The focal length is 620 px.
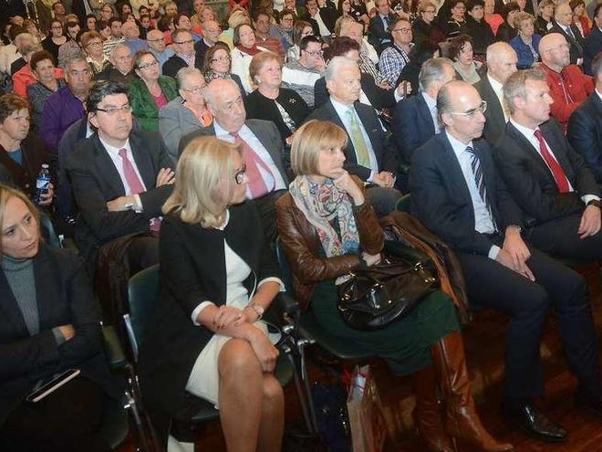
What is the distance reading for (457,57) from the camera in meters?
5.42

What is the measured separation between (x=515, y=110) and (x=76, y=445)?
8.02 feet

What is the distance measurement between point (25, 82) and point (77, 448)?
483 cm

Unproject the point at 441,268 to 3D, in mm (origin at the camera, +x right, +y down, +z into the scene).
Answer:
(593, 178, 2603)

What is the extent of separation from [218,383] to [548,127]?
2184 mm

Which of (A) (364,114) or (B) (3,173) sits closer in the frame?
(B) (3,173)

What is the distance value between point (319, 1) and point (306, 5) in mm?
449

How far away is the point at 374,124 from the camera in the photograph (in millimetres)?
4069

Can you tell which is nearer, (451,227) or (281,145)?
(451,227)

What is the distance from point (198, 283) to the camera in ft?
7.76

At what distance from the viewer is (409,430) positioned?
2562 mm

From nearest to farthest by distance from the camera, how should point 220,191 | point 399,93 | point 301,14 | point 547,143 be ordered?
point 220,191, point 547,143, point 399,93, point 301,14

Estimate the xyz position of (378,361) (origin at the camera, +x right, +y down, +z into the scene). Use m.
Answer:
(0.39, 0.68, 3.12)

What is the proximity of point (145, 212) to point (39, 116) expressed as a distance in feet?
8.56

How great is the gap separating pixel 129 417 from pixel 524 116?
228cm

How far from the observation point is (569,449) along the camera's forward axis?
234 centimetres

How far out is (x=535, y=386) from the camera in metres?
2.47

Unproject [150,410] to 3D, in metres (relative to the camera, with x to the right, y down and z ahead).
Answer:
(-0.53, 0.66, 2.26)

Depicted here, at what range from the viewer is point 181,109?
4.34 metres

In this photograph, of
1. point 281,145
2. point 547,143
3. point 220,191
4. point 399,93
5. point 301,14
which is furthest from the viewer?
point 301,14

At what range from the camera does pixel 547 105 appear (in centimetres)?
300

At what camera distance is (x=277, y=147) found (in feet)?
12.4

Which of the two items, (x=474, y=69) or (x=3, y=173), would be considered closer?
(x=3, y=173)
